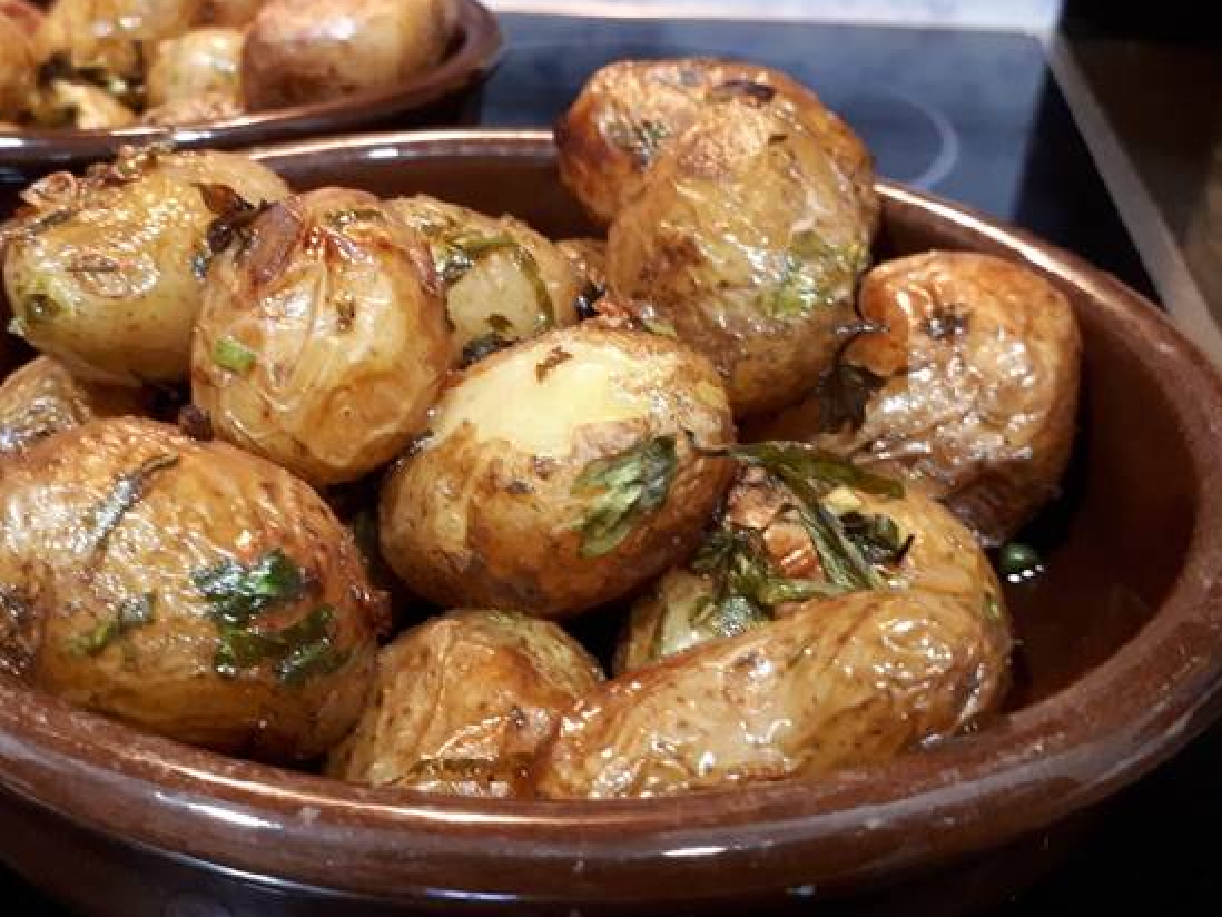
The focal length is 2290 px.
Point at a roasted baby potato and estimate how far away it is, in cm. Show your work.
Position in the image: (784, 697)
Edges: (539, 764), (1007, 639)
Size in pixels = √((1007 − 539)² + (764 − 639)²) = 484 px
Real size ≈ 5.4 cm
Distance = focal length × real size ÷ size in pixels = 2290 × 5.4 ÷ 484 = 25.5 cm
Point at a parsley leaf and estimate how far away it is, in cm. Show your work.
Position in the image: (624, 492)
Edges: (582, 553), (668, 437)
Size in pixels = √((668 − 582)² + (553 − 437)²) = 144 px
Real size ≈ 1.8 cm
Distance = focal length × real size ÷ size in pixels = 2290 × 1.8 ÷ 144 = 28.6 cm
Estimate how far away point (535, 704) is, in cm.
27.6
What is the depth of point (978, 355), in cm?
32.0
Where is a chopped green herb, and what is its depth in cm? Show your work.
Position in the image: (813, 468)
Edges: (728, 450), (900, 490)
Size in pixels = √((900 − 728)² + (490 − 450)²) = 177 px
Real size ≈ 2.3 cm
Distance = focal length × real size ÷ size in pixels = 2290 × 2.3 ÷ 177 = 29.8 cm
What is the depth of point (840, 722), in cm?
25.3
